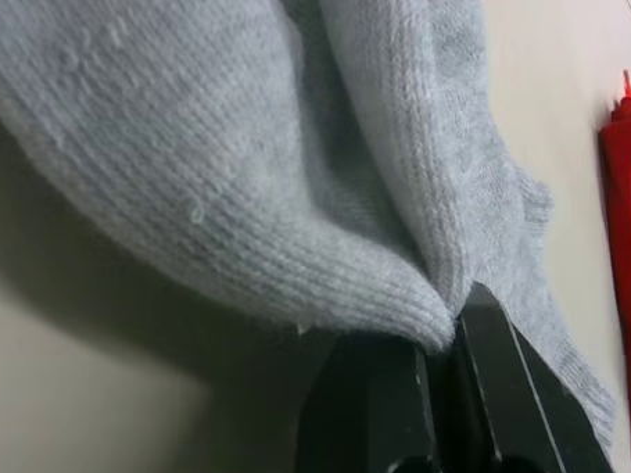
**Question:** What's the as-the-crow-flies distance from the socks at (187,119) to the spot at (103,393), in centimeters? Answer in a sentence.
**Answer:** I'd say 3.6 centimeters.

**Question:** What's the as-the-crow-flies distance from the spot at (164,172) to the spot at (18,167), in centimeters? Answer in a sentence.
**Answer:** I'd say 1.7 centimeters.

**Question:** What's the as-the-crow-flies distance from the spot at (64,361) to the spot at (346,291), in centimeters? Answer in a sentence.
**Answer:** I'd say 3.4 centimeters.

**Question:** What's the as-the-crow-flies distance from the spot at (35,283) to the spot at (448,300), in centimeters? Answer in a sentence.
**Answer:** I'd say 5.1 centimeters.

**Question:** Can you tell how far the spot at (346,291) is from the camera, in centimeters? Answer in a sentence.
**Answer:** That's 6.3 centimeters.

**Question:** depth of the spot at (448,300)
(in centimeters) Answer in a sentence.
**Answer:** It's about 7.3 centimeters away.

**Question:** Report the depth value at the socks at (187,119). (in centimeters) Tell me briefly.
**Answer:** 5.7 centimeters or so.

